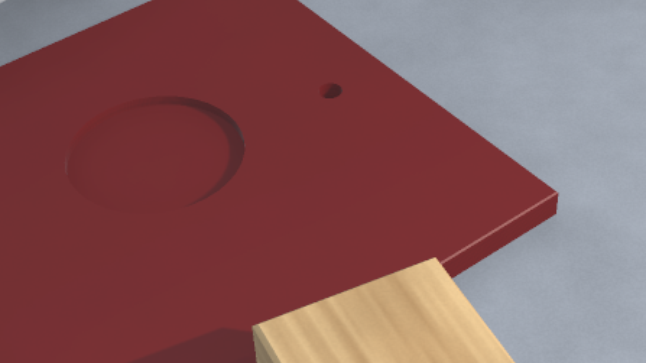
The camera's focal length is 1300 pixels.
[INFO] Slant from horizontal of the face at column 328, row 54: 0°
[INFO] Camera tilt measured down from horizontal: 42°
